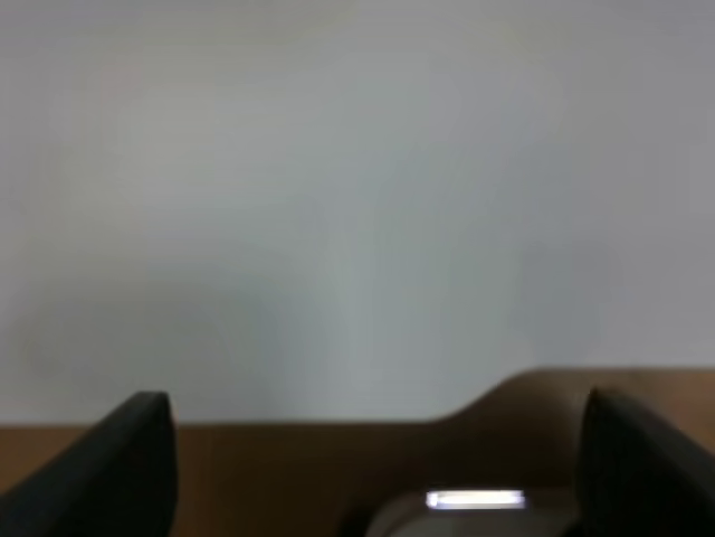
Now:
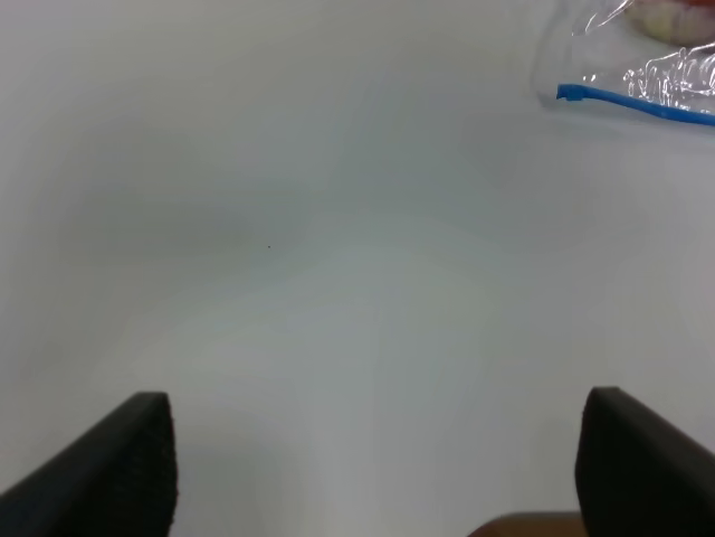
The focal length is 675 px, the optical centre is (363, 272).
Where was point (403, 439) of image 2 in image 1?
[421, 262]
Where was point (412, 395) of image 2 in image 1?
[434, 213]
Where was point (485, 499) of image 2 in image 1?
[505, 329]
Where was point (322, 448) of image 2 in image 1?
[329, 270]
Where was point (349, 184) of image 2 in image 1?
out of view
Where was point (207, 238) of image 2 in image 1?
[182, 0]
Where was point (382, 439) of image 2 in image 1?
[397, 262]
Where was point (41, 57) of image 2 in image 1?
out of view
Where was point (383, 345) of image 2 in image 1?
[403, 151]
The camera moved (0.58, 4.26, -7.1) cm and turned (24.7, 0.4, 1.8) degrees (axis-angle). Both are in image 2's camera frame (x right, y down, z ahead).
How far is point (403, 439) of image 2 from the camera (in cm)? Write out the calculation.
Same point in image 1: (421, 262)
Lens distortion: small
With the camera's turn undone = (421, 262) rotated by (-24.7, -0.4, -1.8) degrees = (426, 568)
Disparity in y = 568 − 439 = 129 px
Pixels from centre = 568 − 272 = 296 px
Depth = (focal length × move down − pixels from centre × move ahead) / disparity = (675 × 4.26 − 296 × (-7.1)) / 129 = (2875.5 − (-2101.6)) / 129 = 4977.1 / 129 = 38.6 cm
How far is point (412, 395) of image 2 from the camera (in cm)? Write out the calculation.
Same point in image 1: (434, 213)
Lens distortion: small
With the camera's turn undone = (434, 213) rotated by (-24.7, -0.4, -1.8) degrees = (436, 511)
Disparity in y = 511 − 395 = 116 px
Pixels from centre = 511 − 272 = 239 px
Depth = (focal length × move down − pixels from centre × move ahead) / disparity = (675 × 4.26 − 239 × (-7.1)) / 116 = (2875.5 − (-1696.9)) / 116 = 4572.4 / 116 = 39.4 cm
